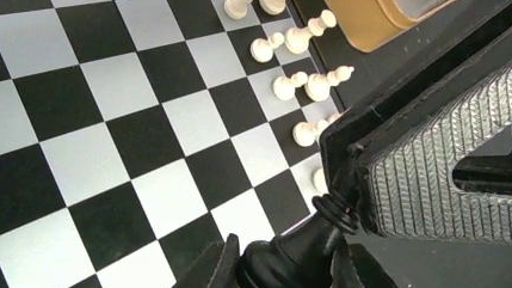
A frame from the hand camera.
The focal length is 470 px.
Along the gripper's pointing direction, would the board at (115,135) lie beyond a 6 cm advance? yes
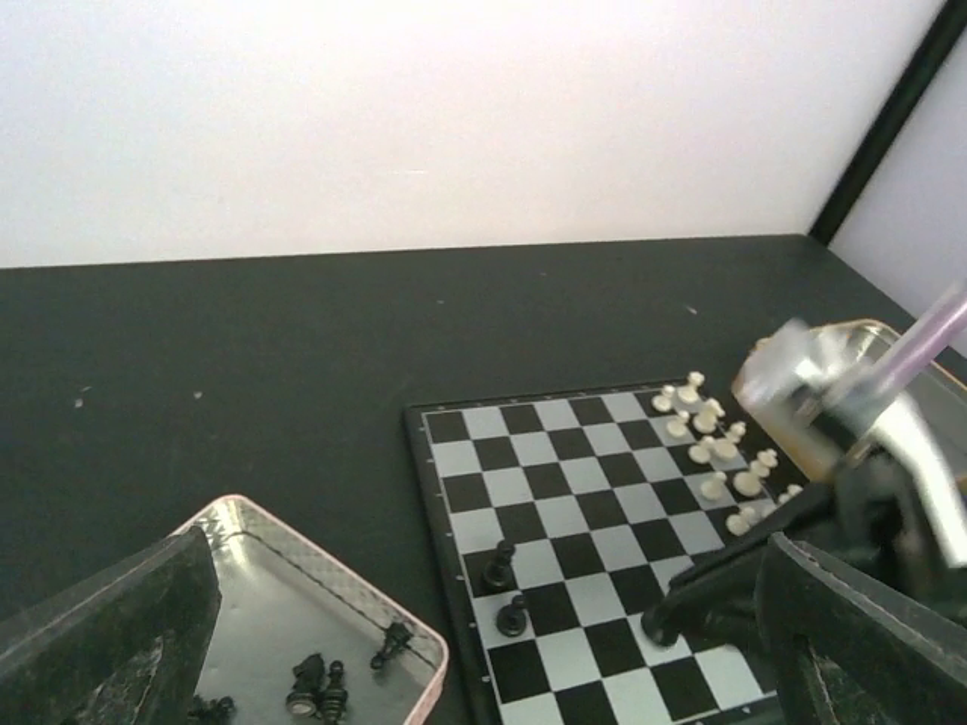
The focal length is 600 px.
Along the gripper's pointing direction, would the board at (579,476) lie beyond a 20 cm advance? yes
